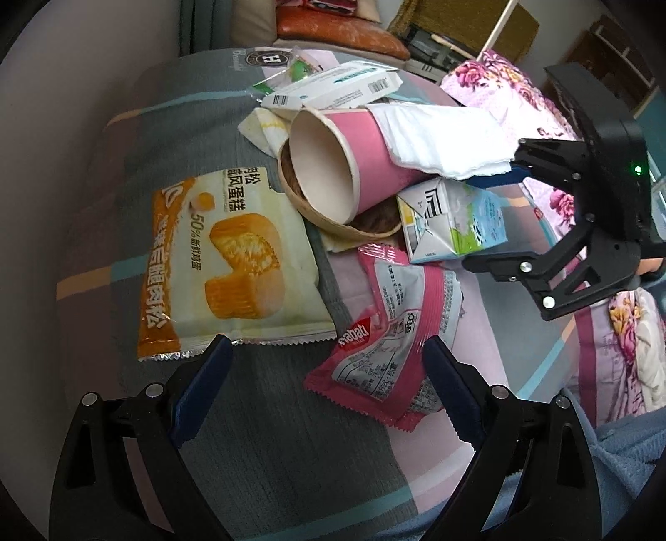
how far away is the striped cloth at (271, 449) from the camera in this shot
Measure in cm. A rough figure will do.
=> approx. 14 centimetres
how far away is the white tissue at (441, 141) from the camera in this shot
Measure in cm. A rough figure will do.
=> approx. 12 centimetres
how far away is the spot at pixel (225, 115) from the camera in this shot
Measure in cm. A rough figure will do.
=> approx. 24 centimetres
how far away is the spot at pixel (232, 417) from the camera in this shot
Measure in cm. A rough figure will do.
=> approx. 14 centimetres
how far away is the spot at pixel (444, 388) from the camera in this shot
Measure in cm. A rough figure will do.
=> approx. 8 centimetres
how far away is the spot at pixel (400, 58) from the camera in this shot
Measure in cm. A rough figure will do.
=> approx. 85 centimetres
